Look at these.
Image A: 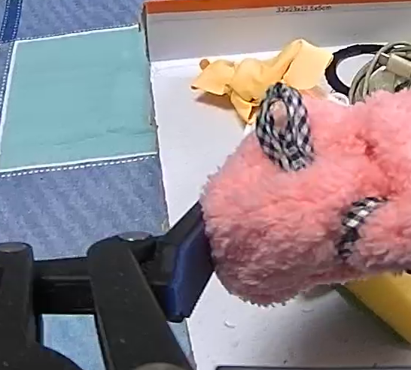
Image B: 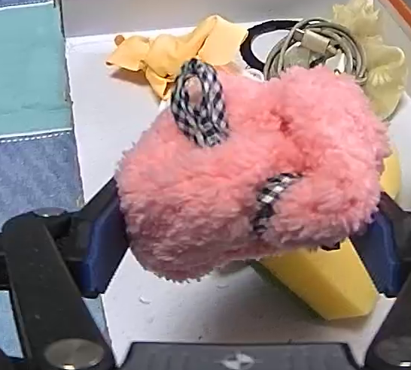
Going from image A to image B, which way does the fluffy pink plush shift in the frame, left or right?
Left

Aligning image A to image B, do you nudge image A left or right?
Left

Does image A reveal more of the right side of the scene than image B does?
No

